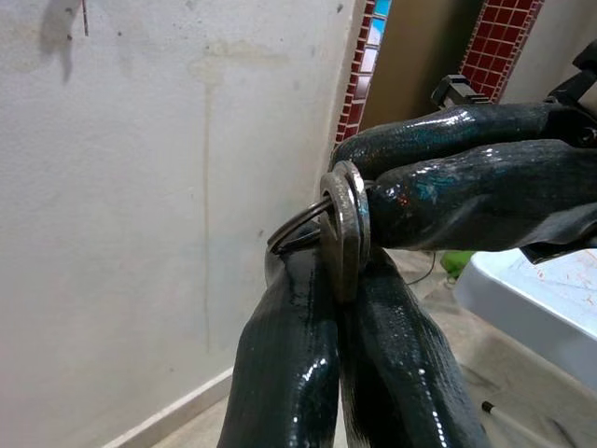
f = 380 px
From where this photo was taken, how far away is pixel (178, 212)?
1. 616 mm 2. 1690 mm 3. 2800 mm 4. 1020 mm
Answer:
1
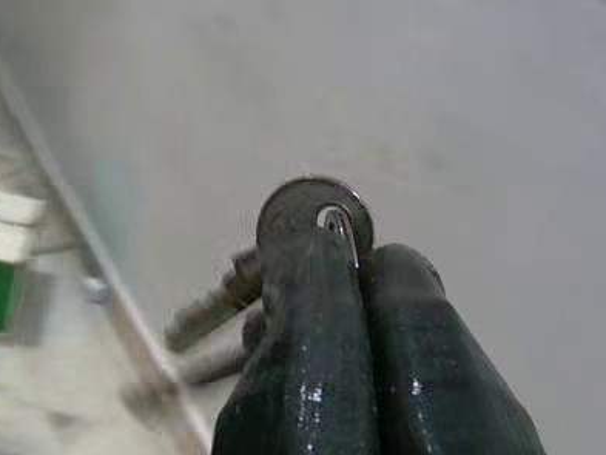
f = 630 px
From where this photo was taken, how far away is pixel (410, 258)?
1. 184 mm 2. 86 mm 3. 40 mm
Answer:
2
